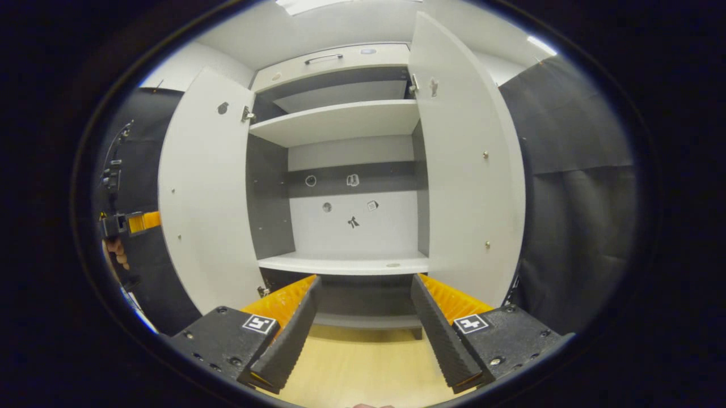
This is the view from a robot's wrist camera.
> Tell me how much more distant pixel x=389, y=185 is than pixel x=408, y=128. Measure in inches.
4.9
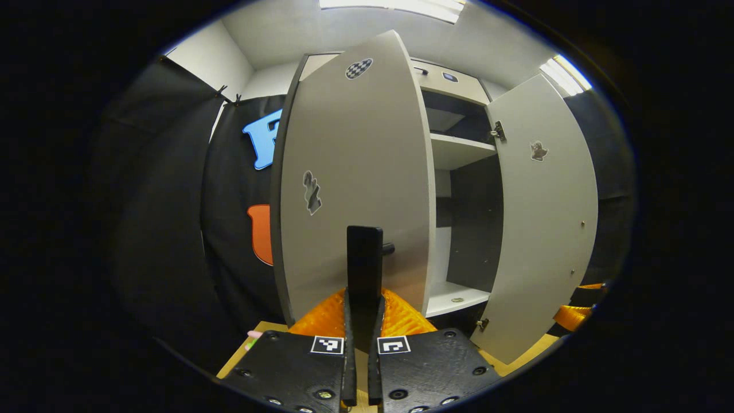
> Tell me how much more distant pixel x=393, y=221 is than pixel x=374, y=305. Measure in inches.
1.5
